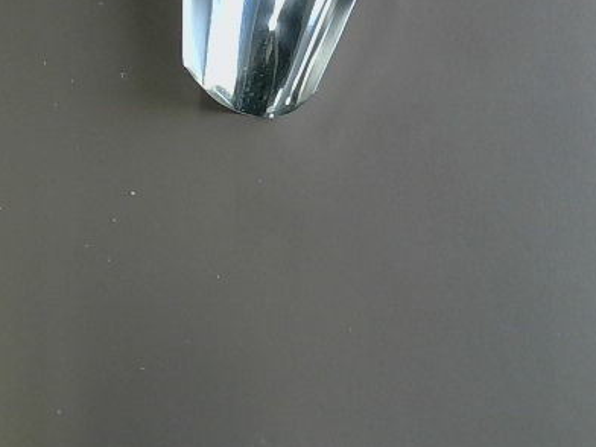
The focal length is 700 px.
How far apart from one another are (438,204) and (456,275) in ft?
0.117

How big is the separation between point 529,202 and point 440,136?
0.054 meters

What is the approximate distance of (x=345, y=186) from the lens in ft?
1.146

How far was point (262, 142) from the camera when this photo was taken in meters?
0.356

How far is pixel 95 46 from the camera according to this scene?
0.371 meters

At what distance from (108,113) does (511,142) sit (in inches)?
8.12

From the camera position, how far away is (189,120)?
361 mm

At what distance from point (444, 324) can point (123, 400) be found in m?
0.159

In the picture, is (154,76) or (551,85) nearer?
(551,85)

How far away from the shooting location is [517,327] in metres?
0.334

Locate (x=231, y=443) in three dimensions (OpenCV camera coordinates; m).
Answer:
(-0.031, 0.104, 0.343)

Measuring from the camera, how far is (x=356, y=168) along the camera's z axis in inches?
13.77

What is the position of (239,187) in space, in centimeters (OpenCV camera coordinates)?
(-2.9, -1.8, 35.5)

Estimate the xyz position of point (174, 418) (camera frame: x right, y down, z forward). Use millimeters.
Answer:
(-59, 93, 347)

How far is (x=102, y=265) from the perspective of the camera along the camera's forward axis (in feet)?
1.175

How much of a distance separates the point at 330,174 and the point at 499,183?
83 millimetres

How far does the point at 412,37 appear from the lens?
0.353m

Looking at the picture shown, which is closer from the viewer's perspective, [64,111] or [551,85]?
[551,85]

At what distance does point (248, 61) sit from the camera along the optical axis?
0.348 metres

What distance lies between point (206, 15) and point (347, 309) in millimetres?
160
